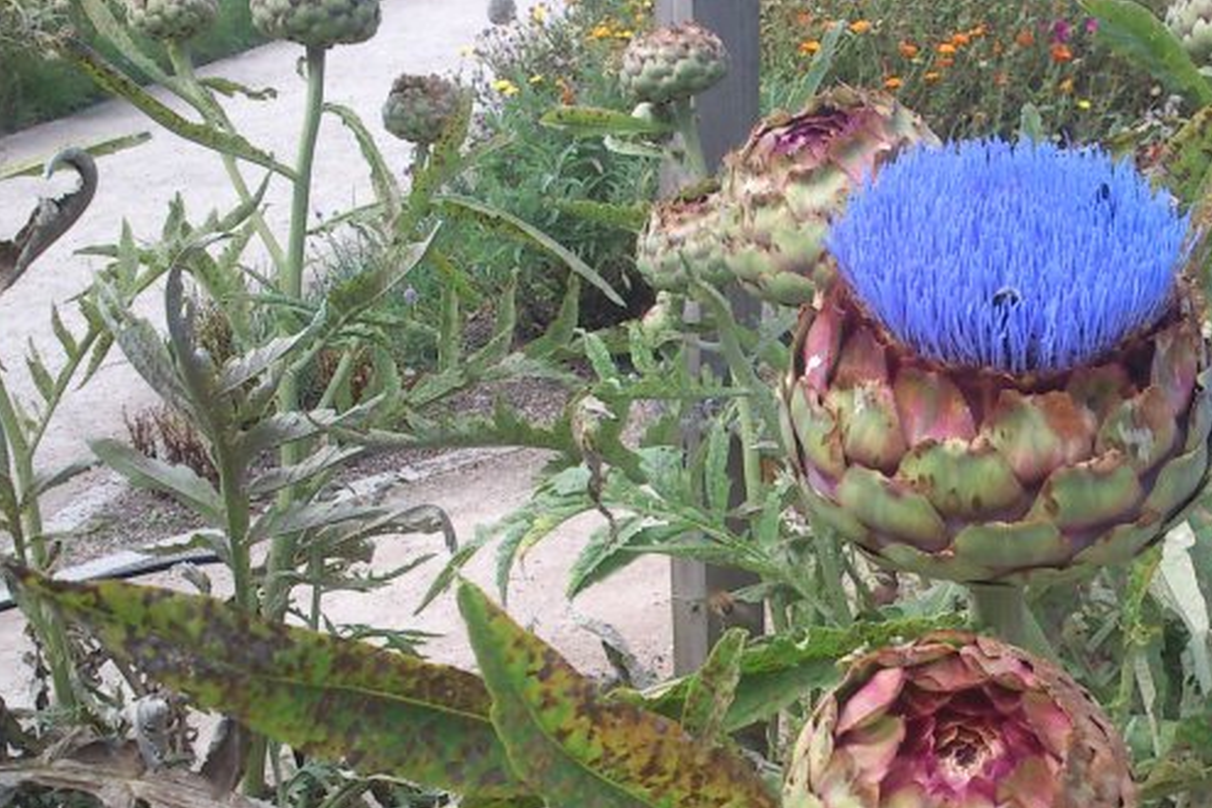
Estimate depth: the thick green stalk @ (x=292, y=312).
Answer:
Around 7.6ft.
